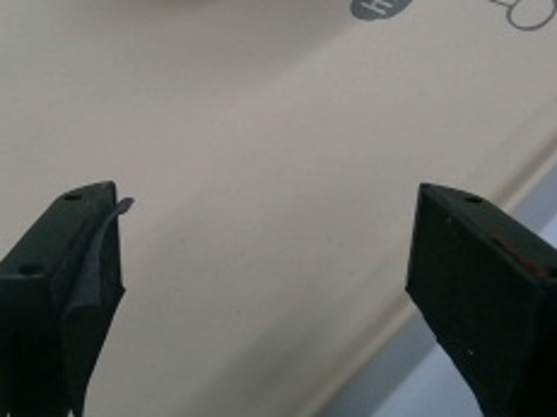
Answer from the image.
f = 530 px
<question>Tell which is farther away: the surface at (326, 47) or the surface at (292, 172).</question>
<answer>Of the surface at (326, 47) and the surface at (292, 172), the one sitting further away is the surface at (326, 47).</answer>
<question>Tell which is farther away: the surface at (280, 312) or the tray at (189, 124).</question>
<answer>Of the surface at (280, 312) and the tray at (189, 124), the one sitting further away is the tray at (189, 124).</answer>
<question>Tell which is farther away: the surface at (25, 18) or the surface at (389, 114).</question>
<answer>Of the surface at (25, 18) and the surface at (389, 114), the one sitting further away is the surface at (25, 18).</answer>
<question>What's the distance to the surface at (280, 59) from the camera position? Give it in centimetres. No need to be exact.</question>
<answer>Looking through the camera, the surface at (280, 59) is about 23 cm away.</answer>
<question>Camera-to-surface at (531, 54) range? Give it in centimetres. No need to be exact.</question>
<answer>In camera coordinates, the surface at (531, 54) has a depth of 23 cm.</answer>
<question>Estimate the real-world distance between the tray at (189, 124) and the surface at (280, 312). Give it in centimetres. No need to be exact.</question>
<answer>As the crow flies, the tray at (189, 124) to the surface at (280, 312) is 9 cm.</answer>
